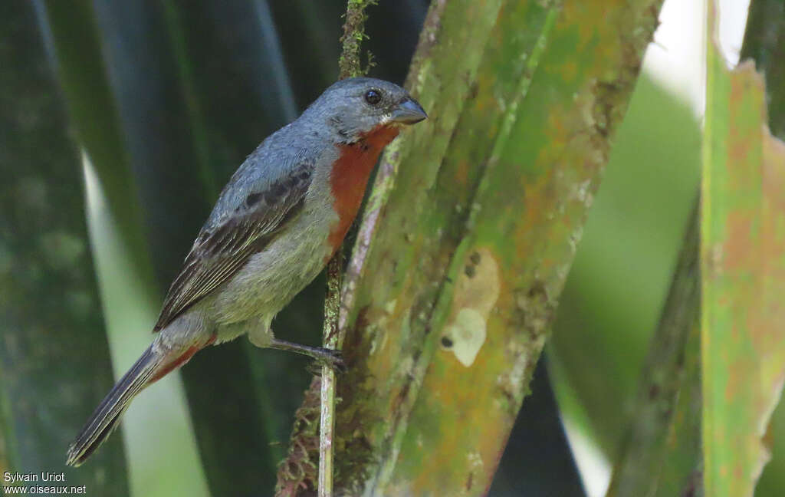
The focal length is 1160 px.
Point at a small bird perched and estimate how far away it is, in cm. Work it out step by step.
Location: (267, 238)
Opposite edges: (79, 464), (393, 84)
Size in pixels = sqrt((393 - 79)^2 + (464 - 84)^2) = 493 px
Physical size ≈ 10.4 cm
Distance from the camera = focal length * physical size / size in pixels = 1160 * 10.4 / 493 = 24.5 cm
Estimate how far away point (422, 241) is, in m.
0.195
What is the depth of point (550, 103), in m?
0.192
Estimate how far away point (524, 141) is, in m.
0.192
